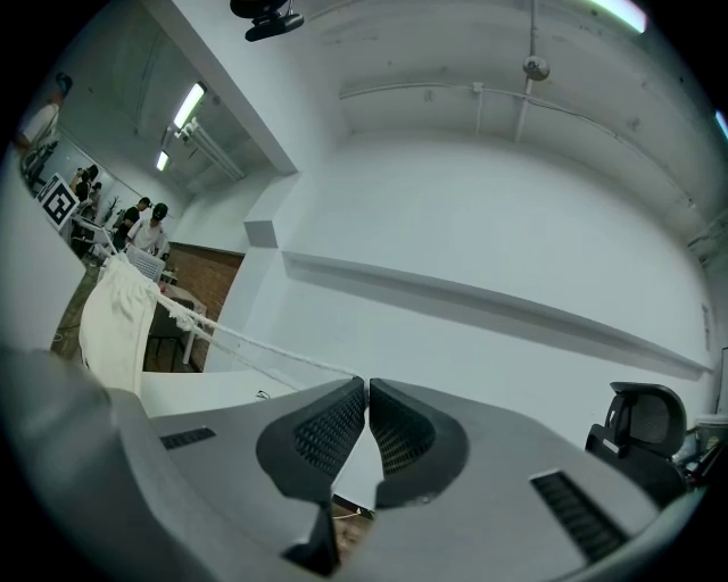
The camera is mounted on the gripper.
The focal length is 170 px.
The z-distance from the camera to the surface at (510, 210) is 81.3 cm.
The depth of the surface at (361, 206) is 112.4 cm.
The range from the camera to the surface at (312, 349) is 105.7 cm.
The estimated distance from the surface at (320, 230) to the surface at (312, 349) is 82.4 cm.
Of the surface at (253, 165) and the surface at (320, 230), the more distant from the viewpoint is the surface at (253, 165).
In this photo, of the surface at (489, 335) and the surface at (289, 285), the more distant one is the surface at (289, 285).
